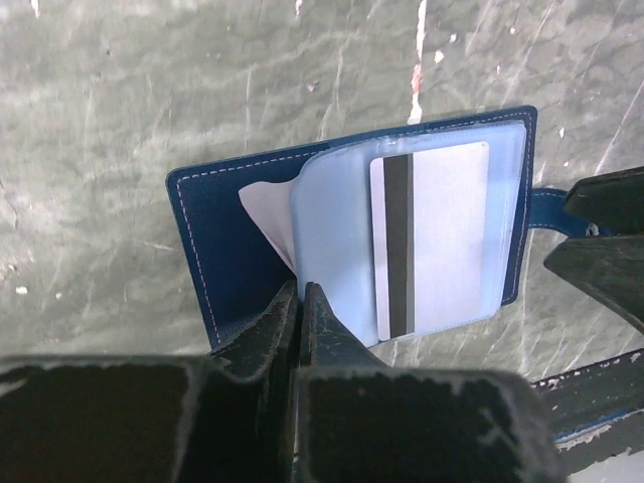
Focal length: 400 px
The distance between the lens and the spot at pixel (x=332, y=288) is one hundred sixty-one millimetres.
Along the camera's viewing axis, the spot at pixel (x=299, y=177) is one hundred forty-five millimetres out.
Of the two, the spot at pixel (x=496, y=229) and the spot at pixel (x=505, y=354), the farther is the spot at pixel (x=505, y=354).
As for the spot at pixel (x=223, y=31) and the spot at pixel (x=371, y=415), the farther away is the spot at pixel (x=223, y=31).
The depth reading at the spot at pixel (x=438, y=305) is one hundred eighty-nine millimetres.
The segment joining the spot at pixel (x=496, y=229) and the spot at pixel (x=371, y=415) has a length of one hundred seventy-one millimetres.
